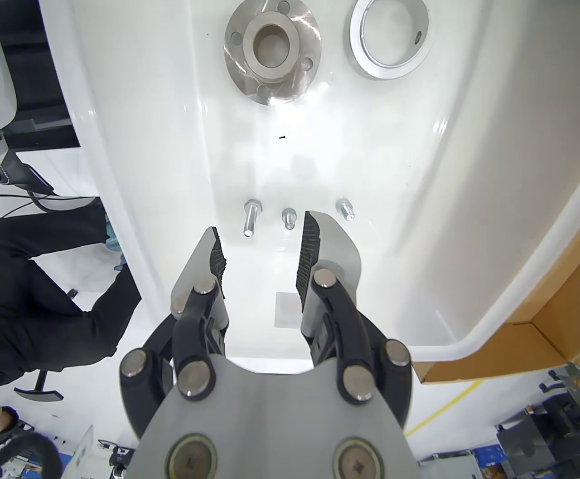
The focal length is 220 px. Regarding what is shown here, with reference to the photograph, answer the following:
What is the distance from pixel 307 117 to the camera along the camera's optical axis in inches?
5.78

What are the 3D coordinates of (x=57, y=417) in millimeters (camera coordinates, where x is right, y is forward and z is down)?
(-3494, 3151, 2940)

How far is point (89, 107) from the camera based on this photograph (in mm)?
70

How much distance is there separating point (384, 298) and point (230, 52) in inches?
10.36

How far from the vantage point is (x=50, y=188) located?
1.876 ft

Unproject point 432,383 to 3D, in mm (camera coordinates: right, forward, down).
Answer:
(166, 217, 158)

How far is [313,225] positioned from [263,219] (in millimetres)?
89

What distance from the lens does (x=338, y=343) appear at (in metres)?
0.067

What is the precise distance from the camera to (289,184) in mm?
175

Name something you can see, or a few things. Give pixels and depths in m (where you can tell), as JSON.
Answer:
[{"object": "flange", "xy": [272, 47], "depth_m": 0.112}, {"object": "ring", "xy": [389, 38]}, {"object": "white tray", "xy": [150, 114], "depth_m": 0.150}]

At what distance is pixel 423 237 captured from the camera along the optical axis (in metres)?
0.196

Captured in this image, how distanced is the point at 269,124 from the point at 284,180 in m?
0.043

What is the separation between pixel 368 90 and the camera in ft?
0.445

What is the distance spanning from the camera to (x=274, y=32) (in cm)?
10.8

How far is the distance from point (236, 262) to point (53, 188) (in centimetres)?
68.1

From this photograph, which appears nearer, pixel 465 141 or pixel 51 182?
pixel 465 141

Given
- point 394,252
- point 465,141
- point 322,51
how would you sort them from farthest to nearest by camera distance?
point 394,252, point 465,141, point 322,51

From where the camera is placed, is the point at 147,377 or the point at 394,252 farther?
the point at 394,252
